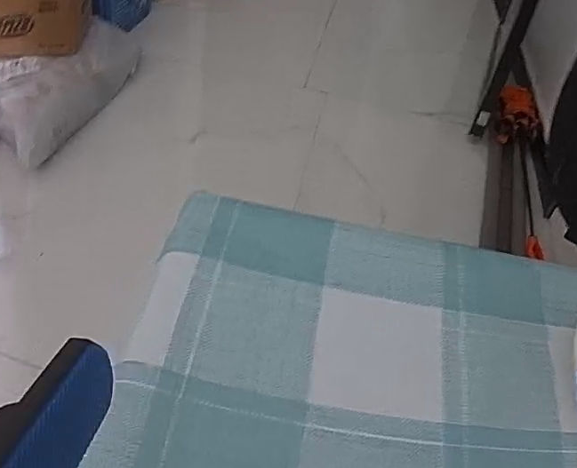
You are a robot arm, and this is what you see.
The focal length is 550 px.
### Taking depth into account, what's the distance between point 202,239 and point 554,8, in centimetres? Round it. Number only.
120

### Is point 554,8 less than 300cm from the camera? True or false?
true

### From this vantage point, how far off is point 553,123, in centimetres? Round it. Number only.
65

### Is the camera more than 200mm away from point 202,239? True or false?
true

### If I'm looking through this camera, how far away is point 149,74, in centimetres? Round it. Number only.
115

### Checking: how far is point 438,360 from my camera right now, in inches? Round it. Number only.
11

